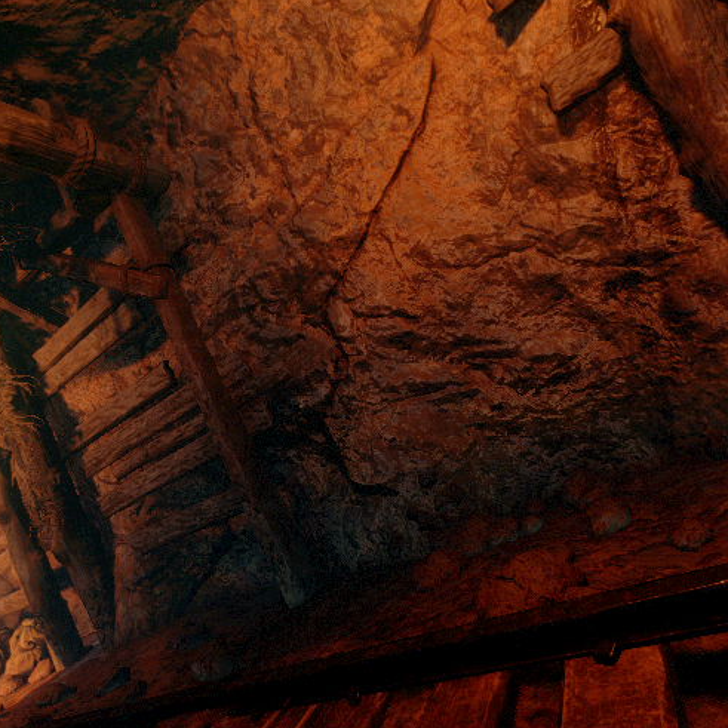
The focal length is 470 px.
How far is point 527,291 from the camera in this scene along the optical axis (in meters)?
3.35

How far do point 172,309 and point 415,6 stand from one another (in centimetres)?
283

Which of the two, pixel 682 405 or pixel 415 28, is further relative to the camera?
pixel 415 28

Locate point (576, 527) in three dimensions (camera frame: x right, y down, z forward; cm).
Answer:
(116, 91, 261)

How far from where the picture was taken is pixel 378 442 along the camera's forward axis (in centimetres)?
379

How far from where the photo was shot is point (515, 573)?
1.69 meters

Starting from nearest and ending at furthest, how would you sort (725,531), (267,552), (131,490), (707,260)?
1. (725,531)
2. (707,260)
3. (267,552)
4. (131,490)

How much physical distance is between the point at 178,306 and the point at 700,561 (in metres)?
3.77

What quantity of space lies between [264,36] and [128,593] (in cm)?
529

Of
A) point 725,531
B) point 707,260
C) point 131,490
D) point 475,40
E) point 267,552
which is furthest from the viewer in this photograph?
point 131,490

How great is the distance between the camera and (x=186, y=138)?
4.36 m

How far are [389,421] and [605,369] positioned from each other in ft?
5.18

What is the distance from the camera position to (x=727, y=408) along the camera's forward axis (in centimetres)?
259

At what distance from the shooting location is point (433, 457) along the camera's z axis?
3.58 metres

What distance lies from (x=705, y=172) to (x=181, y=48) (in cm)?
403

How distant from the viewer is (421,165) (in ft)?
11.4

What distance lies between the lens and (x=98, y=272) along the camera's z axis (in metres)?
4.02

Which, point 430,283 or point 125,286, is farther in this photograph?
point 125,286

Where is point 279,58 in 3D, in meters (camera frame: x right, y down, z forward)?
(-0.67, -2.37, 3.82)

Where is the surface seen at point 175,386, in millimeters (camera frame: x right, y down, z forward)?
(-1790, 222, 4428)

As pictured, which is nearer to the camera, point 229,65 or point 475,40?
point 475,40

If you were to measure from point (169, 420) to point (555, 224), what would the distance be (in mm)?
3635

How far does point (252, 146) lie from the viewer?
4.09m
